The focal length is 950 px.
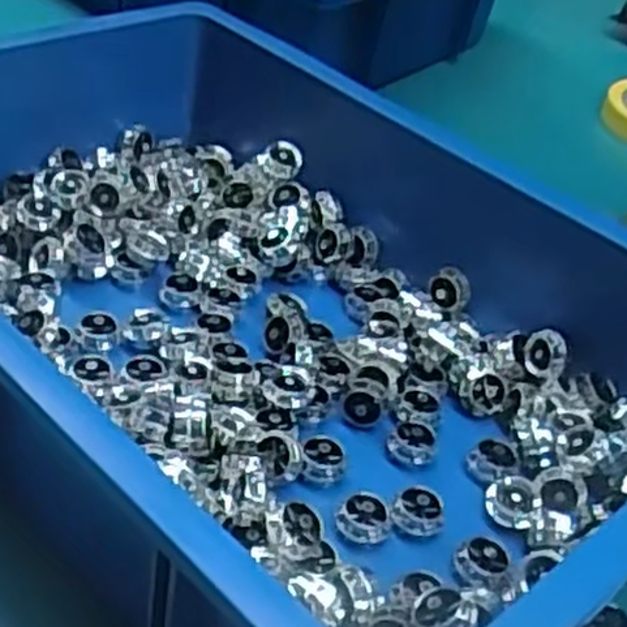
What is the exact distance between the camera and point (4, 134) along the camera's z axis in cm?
67.0

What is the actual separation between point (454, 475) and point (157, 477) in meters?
0.21

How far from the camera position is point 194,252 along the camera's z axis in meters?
0.57

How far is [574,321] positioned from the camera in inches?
20.87

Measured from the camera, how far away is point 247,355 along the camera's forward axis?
50.5 cm

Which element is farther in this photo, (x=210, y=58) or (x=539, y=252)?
(x=210, y=58)

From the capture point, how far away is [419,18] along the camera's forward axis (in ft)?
2.86

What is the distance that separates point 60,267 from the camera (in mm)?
544

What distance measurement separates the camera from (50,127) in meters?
0.67

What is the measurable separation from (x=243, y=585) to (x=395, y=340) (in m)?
0.27

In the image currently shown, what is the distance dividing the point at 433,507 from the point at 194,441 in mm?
115

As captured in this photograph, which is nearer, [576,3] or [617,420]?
[617,420]

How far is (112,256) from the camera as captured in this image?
1.835ft

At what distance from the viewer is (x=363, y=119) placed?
23.13 inches

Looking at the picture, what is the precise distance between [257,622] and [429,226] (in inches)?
13.95

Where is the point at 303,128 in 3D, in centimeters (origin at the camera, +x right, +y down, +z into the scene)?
(-0.7, -12.0, 62.5)

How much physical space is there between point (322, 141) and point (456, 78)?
415mm

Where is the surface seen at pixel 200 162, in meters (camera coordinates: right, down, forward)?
(-0.075, -0.099, 0.624)

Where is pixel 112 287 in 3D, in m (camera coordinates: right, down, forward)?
(-0.118, -0.015, 0.554)

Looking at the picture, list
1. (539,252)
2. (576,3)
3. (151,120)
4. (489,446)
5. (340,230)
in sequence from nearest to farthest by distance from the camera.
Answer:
(489,446), (539,252), (340,230), (151,120), (576,3)

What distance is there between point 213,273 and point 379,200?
4.60 inches

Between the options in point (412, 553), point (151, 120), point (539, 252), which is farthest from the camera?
point (151, 120)

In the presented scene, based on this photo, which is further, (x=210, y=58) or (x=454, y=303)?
(x=210, y=58)
